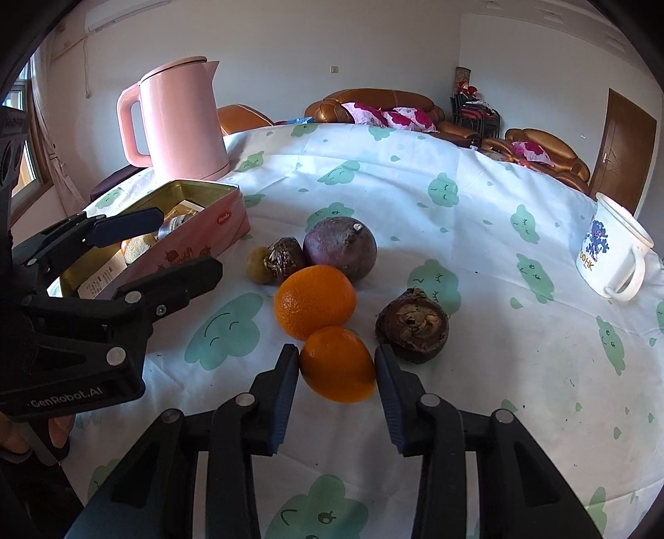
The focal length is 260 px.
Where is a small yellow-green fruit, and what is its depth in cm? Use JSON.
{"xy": [259, 271], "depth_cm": 18.0}
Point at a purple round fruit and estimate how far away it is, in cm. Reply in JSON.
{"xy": [340, 247], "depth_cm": 15.8}
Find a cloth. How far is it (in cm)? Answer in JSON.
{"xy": [497, 394], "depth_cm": 12.1}
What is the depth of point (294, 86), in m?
2.000
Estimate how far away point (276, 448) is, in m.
0.067
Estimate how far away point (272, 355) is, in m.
0.147
